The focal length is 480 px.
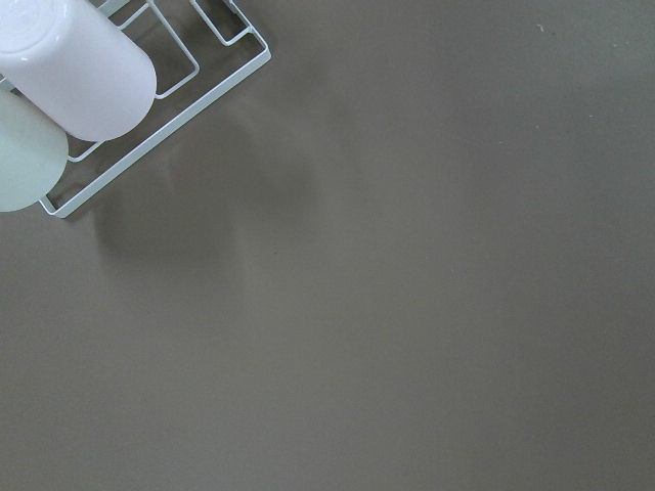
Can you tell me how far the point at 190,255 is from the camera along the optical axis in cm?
38.8

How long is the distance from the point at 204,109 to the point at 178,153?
0.143 ft

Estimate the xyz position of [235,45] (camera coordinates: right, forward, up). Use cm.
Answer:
(-7.9, 40.9, 17.4)

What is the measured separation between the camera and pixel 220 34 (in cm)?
41.2

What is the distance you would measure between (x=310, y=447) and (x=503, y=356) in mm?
160

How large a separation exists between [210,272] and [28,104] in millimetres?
168

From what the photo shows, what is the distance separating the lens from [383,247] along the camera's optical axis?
1.236ft

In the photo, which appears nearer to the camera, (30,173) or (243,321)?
(30,173)

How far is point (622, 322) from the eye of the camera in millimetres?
355

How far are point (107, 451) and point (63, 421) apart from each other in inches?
1.72

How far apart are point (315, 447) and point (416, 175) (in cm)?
22.5

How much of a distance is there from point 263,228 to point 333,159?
81 millimetres

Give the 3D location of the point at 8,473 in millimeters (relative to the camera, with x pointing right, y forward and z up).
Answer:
(-253, 374, -179)

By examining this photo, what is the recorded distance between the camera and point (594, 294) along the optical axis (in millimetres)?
359

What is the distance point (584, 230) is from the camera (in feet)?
1.202

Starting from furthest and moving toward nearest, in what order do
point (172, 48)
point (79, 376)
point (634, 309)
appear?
point (172, 48), point (79, 376), point (634, 309)

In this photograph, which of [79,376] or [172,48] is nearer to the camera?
[79,376]

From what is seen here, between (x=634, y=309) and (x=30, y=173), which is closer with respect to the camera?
(x=30, y=173)

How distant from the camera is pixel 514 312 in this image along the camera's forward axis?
362mm

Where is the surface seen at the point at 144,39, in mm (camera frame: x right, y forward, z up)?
(-161, 417, 184)

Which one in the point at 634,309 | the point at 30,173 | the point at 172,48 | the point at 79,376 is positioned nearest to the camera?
the point at 30,173

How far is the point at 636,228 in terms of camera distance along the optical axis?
0.363m

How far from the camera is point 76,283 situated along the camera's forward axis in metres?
0.392
